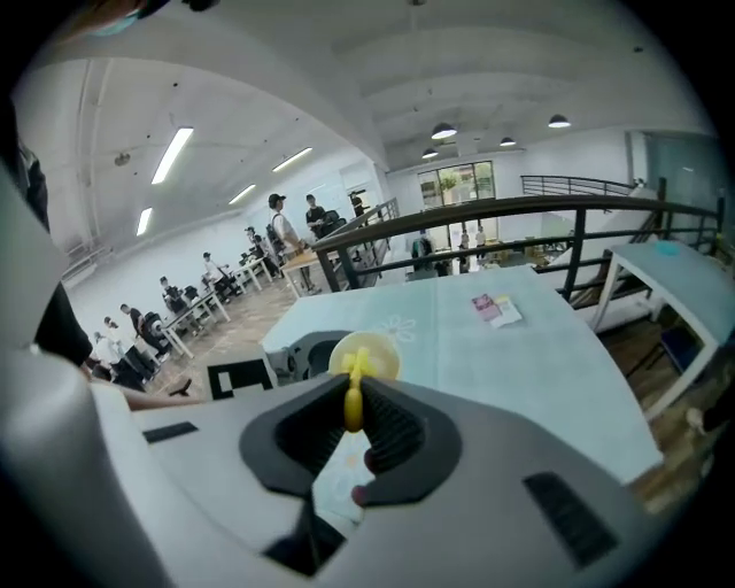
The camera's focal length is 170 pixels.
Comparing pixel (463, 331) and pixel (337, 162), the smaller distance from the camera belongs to pixel (463, 331).
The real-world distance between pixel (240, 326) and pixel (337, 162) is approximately 4.71 m.
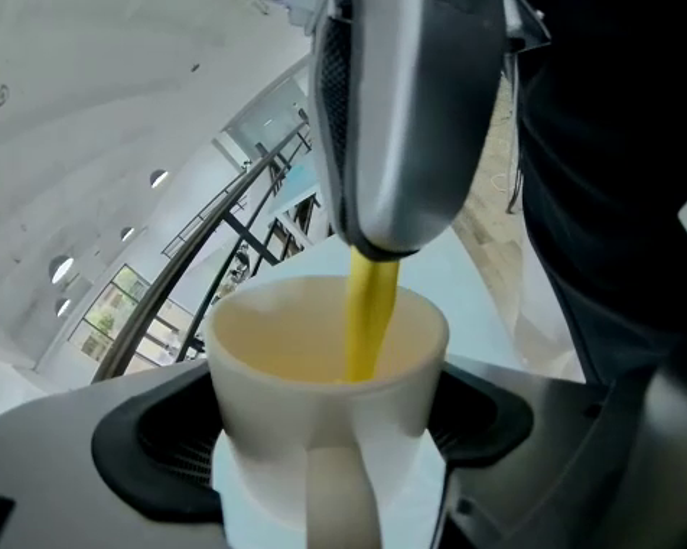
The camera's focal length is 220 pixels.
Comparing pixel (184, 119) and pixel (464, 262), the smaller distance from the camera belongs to pixel (464, 262).
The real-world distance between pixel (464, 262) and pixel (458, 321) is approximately 0.12 m.
